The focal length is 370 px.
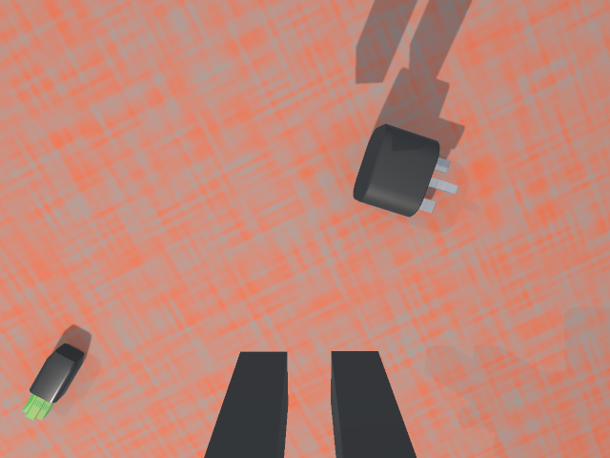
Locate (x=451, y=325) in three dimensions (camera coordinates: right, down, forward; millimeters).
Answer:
(86, 57, 218)

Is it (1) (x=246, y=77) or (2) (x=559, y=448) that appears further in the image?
(2) (x=559, y=448)

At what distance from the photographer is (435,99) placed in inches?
7.72

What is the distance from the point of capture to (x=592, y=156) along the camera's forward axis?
0.204 meters

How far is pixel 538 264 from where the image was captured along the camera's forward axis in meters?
0.214

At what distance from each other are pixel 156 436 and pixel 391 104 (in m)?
0.235

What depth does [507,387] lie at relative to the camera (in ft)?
0.742

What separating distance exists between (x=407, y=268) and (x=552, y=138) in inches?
4.12

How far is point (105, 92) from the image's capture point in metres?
0.190

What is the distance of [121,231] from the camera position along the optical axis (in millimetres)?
202

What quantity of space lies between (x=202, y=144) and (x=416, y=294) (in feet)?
0.475

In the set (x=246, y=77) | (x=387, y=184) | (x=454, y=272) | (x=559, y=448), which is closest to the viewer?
(x=387, y=184)

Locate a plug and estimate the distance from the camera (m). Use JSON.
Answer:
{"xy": [400, 172], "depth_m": 0.167}

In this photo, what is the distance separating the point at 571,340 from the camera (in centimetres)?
22.2

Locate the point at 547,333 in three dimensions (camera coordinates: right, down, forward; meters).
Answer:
(0.144, 0.062, 0.221)

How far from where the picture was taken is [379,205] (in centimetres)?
17.5

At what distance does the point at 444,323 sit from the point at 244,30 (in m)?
0.194
